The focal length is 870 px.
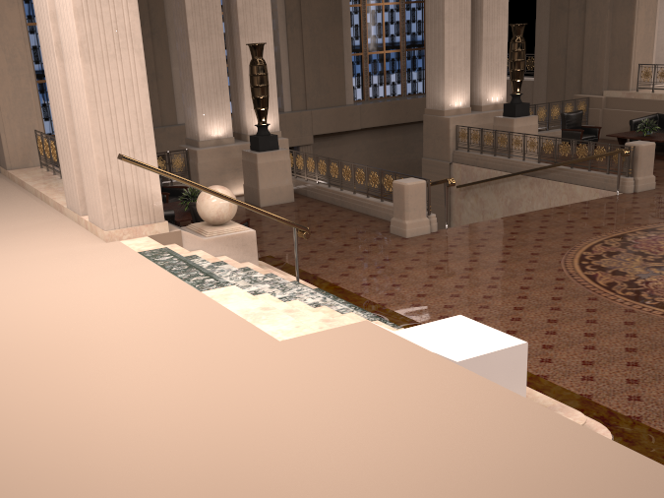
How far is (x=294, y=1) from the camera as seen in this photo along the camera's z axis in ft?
81.2

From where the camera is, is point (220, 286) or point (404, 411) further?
point (220, 286)

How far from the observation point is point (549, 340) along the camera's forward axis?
8813mm

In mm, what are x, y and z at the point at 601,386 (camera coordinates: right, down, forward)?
(2393, 1216, 7644)

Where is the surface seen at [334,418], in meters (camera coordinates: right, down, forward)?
(0.02, 1.00, 5.06)

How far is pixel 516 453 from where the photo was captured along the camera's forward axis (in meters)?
4.54

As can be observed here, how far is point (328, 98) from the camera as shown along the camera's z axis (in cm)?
2577

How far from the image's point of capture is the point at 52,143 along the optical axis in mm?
13486

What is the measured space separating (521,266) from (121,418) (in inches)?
289

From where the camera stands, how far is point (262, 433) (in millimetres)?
4917

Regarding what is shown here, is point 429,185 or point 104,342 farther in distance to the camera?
point 429,185

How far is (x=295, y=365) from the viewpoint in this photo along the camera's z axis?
591 cm

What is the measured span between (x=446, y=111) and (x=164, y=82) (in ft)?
25.9

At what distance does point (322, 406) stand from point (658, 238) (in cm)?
868

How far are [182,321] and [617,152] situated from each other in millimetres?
10475

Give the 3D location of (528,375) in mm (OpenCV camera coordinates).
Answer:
(1817, 1166, 7954)

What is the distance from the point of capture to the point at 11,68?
14356 mm

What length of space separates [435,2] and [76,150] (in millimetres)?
11119

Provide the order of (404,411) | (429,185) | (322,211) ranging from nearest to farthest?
(404,411), (429,185), (322,211)

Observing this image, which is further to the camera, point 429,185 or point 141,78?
point 429,185

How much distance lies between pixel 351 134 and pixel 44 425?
22.2 m

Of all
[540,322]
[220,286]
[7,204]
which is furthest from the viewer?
[7,204]

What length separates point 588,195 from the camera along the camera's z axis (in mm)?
16214
